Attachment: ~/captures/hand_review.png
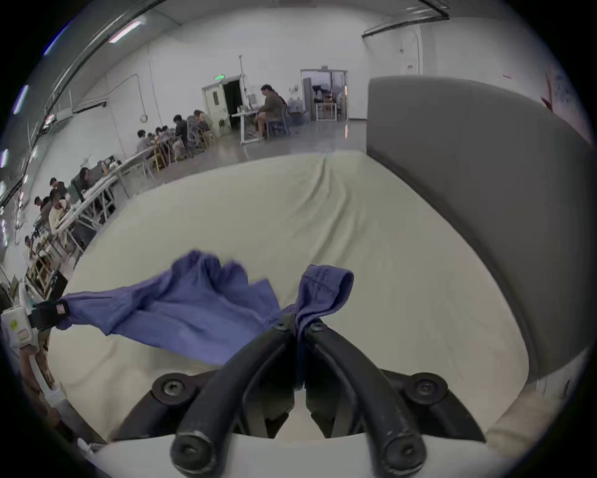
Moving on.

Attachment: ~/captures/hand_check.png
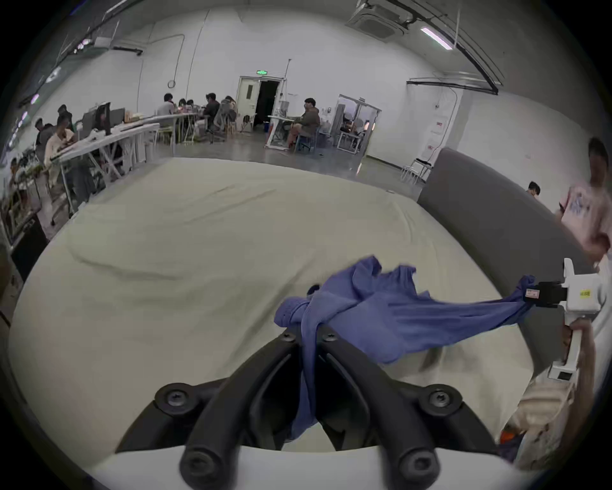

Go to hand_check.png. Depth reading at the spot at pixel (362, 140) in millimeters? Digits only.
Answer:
6042
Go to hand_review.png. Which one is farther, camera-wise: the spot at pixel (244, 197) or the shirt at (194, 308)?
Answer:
spot at pixel (244, 197)
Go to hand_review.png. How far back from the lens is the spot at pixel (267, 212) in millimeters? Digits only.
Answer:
587
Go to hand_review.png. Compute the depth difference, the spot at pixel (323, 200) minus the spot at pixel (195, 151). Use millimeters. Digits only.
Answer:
-3058
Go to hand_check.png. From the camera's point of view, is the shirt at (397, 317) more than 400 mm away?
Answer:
No.
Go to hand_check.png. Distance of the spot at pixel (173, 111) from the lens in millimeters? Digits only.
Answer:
2634
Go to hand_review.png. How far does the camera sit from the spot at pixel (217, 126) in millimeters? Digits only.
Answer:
5031
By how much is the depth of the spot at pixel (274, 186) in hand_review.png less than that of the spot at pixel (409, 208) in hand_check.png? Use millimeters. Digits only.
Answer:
310
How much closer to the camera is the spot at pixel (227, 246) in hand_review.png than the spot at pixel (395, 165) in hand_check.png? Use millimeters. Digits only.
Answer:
6208
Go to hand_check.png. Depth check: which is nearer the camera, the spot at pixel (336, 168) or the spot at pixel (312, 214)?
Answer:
spot at pixel (312, 214)
